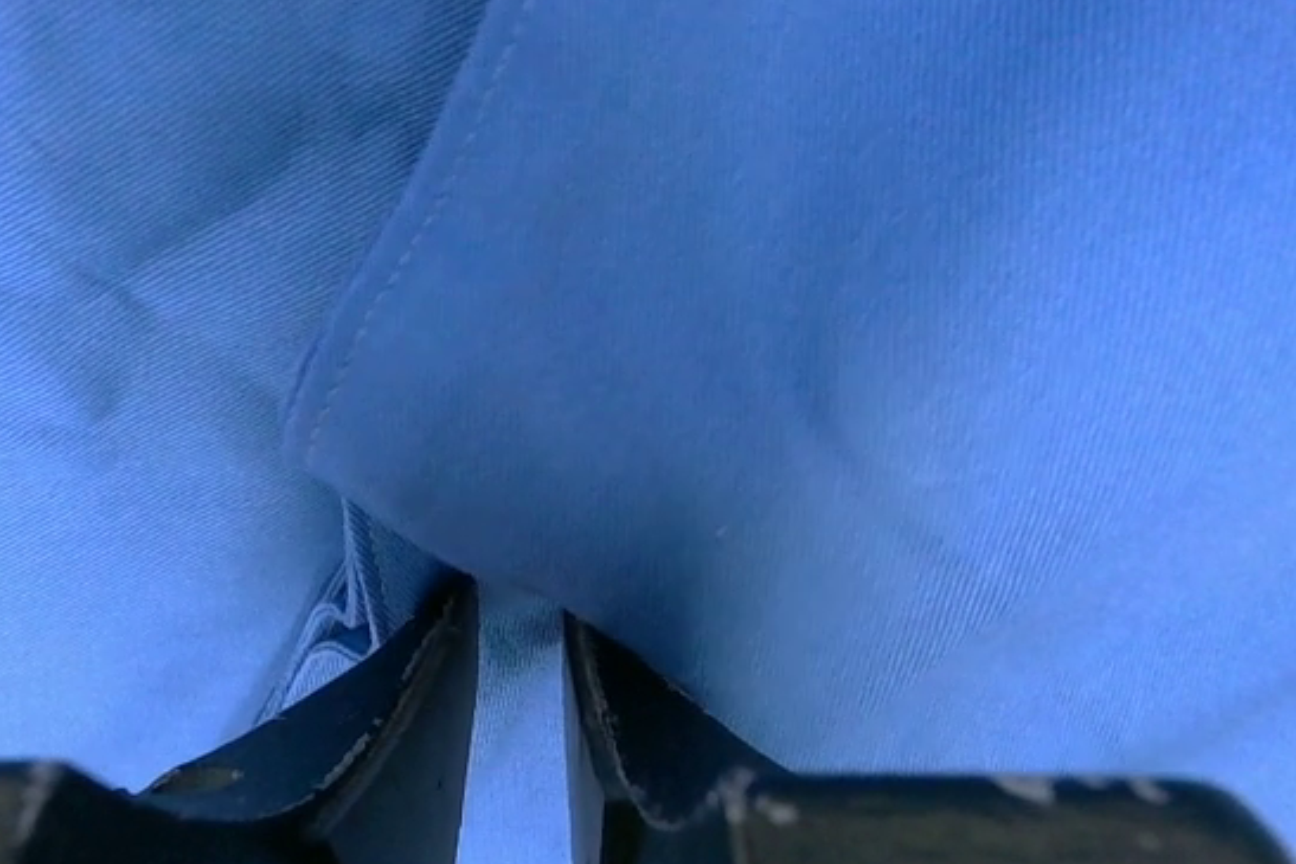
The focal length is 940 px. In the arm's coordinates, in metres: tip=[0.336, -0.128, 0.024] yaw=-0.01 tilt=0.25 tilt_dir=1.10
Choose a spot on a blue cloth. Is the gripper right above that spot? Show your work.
Blue cloth: at (802, 299)
Spot straight below the gripper: (520, 601)
Gap right in the image ≈ 0.036 m
Gap up in the image ≈ 0.052 m
Image right, in the arm's axes = (cos(yaw), sin(yaw)) = (cos(-0.01), sin(-0.01)) = (1.000, -0.010)
Image up, in the arm's axes = (-sin(yaw), cos(yaw)) = (0.010, 1.000)
Move = gap right × image right + gap up × image up = 0.036 × (1.000, -0.010) + 0.052 × (0.010, 1.000) = (0.037, 0.052) m
Goal = tip + move = (0.336, -0.128) + (0.037, 0.052) = (0.373, -0.076) m
Length of the move = √(0.037² + 0.052²) = 0.064 m
Lined up (within 0.02 m)? 0.064 ≥ 0.02, so no
